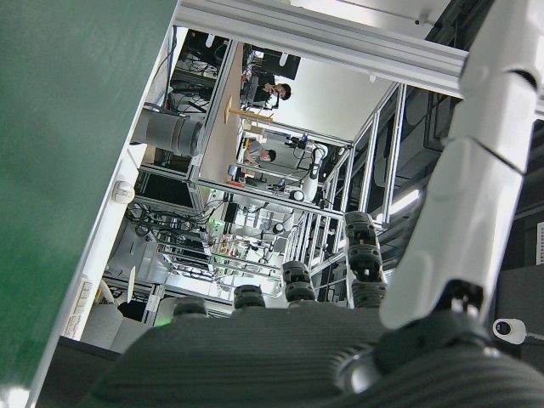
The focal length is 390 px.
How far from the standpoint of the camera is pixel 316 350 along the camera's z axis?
101 mm

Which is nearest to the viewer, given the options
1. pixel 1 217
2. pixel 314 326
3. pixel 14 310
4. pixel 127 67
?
pixel 314 326

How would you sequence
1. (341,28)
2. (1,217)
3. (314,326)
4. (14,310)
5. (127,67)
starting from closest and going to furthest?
1. (314,326)
2. (1,217)
3. (14,310)
4. (127,67)
5. (341,28)

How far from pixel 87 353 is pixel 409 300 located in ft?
1.341

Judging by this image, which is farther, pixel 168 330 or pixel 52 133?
pixel 52 133

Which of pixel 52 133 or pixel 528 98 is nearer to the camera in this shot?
pixel 528 98

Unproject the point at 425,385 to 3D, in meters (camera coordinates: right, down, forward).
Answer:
(0.032, 0.038, 0.083)

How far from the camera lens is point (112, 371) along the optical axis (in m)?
0.098

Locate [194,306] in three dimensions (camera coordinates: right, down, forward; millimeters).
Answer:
(-38, 48, 188)

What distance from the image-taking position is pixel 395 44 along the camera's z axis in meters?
0.541

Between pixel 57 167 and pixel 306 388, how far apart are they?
0.508 feet

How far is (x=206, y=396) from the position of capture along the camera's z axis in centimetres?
9.2

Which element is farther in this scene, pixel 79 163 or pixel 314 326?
pixel 79 163

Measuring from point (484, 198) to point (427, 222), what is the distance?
0.045ft

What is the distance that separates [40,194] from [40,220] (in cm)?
1.3

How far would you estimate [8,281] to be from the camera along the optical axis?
0.165 m

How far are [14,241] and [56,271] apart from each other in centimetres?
4.5

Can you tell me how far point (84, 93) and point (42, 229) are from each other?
0.227 ft

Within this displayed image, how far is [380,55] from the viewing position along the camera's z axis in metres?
0.540

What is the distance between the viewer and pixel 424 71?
0.539m

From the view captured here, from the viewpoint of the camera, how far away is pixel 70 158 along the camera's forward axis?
19.5 centimetres

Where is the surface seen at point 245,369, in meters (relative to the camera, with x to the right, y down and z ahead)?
(-0.007, 0.039, 0.094)

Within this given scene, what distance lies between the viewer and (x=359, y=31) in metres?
0.542
